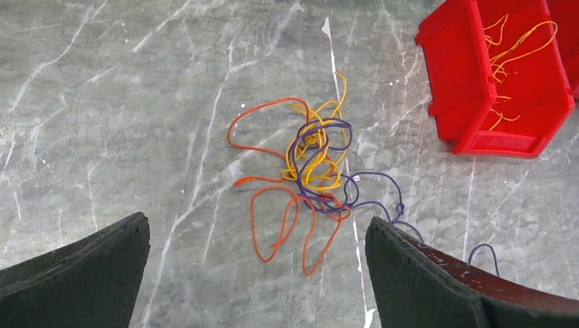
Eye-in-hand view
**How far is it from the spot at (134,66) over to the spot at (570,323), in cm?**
about 32.1 cm

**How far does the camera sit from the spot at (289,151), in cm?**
about 32.2 cm

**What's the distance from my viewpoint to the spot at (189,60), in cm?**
about 32.4 cm

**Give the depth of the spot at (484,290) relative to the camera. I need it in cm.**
about 7.8 cm

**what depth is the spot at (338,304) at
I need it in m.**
about 0.316 m

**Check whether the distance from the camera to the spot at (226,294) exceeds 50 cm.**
no

